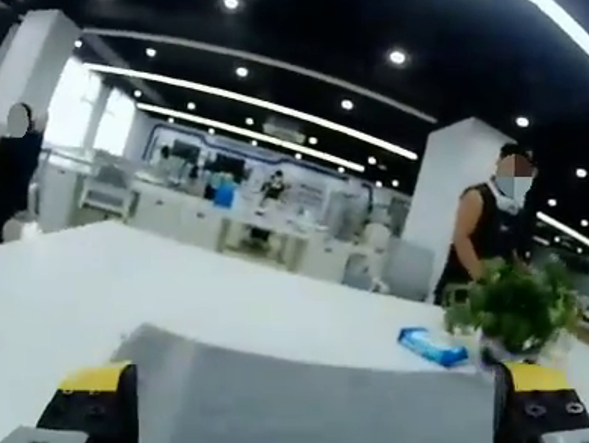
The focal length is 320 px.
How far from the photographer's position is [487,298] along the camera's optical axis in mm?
665

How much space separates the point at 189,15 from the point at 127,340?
362.5 centimetres

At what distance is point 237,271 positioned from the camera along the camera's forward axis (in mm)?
1025

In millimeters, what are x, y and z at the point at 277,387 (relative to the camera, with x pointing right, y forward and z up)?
(-27, 408, -232)

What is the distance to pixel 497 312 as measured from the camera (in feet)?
2.049

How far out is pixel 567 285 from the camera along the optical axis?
57.7 cm

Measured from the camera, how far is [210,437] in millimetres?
267

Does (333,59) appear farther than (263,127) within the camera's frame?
No

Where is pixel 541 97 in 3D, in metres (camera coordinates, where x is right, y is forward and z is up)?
(2.583, 2.462, 1.350)

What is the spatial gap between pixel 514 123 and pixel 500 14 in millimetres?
1763

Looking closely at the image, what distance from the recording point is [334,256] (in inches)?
117.60

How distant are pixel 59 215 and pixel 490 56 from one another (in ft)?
14.111

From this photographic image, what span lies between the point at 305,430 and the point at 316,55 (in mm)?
3647

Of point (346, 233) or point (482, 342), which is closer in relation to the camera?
point (482, 342)

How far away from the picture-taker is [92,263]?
25.21 inches

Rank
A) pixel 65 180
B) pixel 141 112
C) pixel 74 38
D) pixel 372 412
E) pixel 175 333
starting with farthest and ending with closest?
pixel 141 112 > pixel 74 38 > pixel 65 180 > pixel 175 333 > pixel 372 412

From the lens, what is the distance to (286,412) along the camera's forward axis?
0.352 meters
